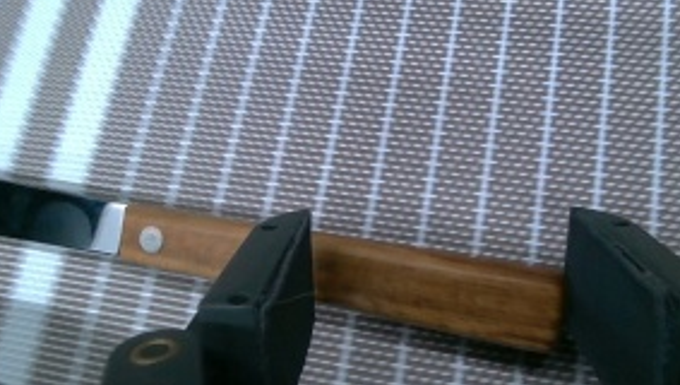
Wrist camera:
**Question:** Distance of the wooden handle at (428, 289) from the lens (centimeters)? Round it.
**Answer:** 11 cm

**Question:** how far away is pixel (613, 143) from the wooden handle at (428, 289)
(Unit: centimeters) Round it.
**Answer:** 6 cm

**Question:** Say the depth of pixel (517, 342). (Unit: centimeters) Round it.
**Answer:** 10 cm

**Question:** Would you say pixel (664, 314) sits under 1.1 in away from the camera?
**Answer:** No

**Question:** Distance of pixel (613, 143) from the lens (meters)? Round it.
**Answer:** 0.12 m

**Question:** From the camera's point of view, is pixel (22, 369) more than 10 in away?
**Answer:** No

